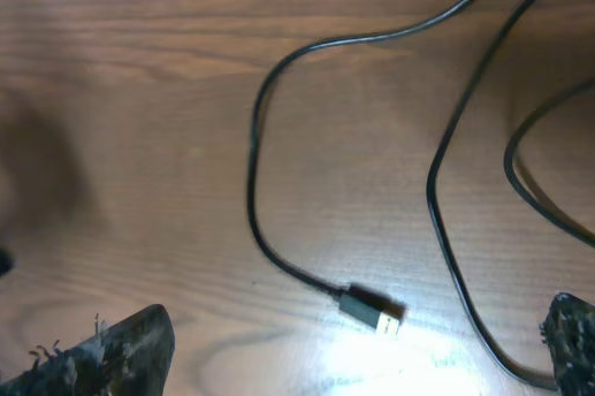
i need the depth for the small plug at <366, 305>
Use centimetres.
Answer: 23.0 cm.
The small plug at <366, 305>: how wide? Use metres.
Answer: It measures about 0.020 m.
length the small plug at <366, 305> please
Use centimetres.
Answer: Probably 3.9 cm.
